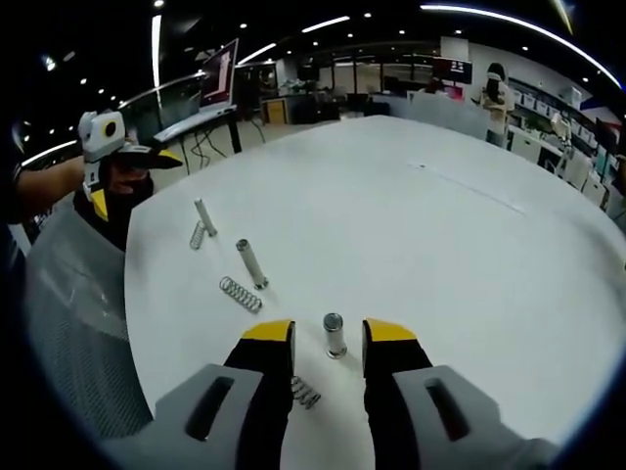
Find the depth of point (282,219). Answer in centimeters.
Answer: 29.1 centimeters.
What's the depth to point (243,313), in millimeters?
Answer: I'd say 178 millimeters.
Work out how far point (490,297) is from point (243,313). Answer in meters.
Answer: That's roughly 0.254 meters.
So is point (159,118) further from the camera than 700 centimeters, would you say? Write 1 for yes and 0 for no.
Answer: 0
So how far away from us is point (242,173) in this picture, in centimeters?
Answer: It's 45.0 centimeters away.
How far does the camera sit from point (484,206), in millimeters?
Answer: 282 millimeters or so.
